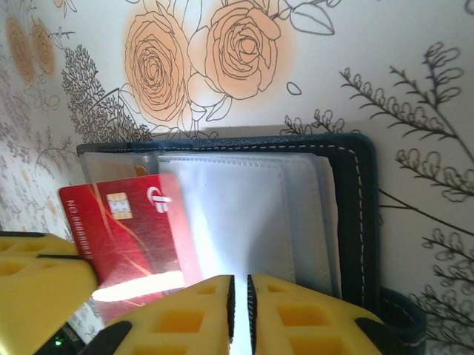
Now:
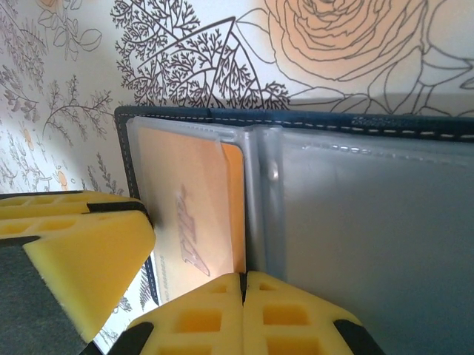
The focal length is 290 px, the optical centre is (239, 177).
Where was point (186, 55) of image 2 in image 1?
[102, 110]
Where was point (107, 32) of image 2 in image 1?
[62, 97]
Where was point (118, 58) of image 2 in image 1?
[70, 114]
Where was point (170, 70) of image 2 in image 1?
[97, 120]
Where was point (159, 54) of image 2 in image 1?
[90, 110]
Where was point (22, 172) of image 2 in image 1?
[25, 206]
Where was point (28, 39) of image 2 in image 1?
[18, 103]
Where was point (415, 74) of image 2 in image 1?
[190, 115]
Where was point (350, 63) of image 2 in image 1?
[167, 111]
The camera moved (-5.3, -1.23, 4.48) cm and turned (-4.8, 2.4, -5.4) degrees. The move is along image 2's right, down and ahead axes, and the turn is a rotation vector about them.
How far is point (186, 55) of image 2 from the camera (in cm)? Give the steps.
Same point in image 1: (102, 110)
Lens distortion: small
With the camera's turn undone = (102, 110) rotated by (4.8, -2.4, 5.4) degrees = (92, 68)
Parallax in x = 92 - 186 = -94 px
Pixels from centre = 92 - 239 = -147 px
Depth = (focal length * move right - pixels from centre * move ahead) / parallax = (290 * (-5.3) - (-147) * 4.48) / (-94) = (-1537 - (-658.56)) / (-94) = -878.44 / (-94) = 9.3 cm
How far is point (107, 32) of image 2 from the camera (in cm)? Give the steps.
Same point in image 1: (62, 97)
Lens distortion: small
With the camera's turn undone = (62, 97) rotated by (4.8, -2.4, 5.4) degrees = (49, 50)
Parallax in x = 49 - 107 = -58 px
Pixels from centre = 49 - 239 = -190 px
Depth = (focal length * move right - pixels from centre * move ahead) / parallax = (290 * (-5.3) - (-190) * 4.48) / (-58) = (-1537 - (-851.2)) / (-58) = -685.8 / (-58) = 11.8 cm
